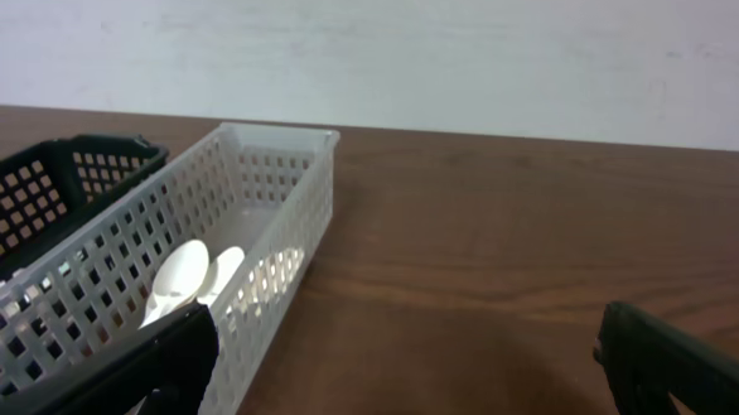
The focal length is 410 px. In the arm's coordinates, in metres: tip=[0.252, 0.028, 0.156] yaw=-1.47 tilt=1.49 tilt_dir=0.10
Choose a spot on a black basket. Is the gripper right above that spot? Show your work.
Black basket: pixel (63, 182)
Where the gripper would land: below the image
Offset right in the image ≈ -0.313 m
Offset up in the image ≈ 0.258 m
Image right, in the arm's axes = (cos(yaw), sin(yaw)) = (cos(-1.47), sin(-1.47)) = (0.101, -0.995)
Image up, in the arm's axes = (-sin(yaw), cos(yaw)) = (0.995, 0.101)
Move = offset right × image right + offset up × image up = -0.313 × (0.101, -0.995) + 0.258 × (0.995, 0.101) = (0.225, 0.337) m
Target = tip + move = (0.252, 0.028) + (0.225, 0.337) = (0.477, 0.365) m
Length of the move = √(0.225² + 0.337²) = 0.405 m
Lined up (within 0.02 m)? 0.405 ≥ 0.02, so no
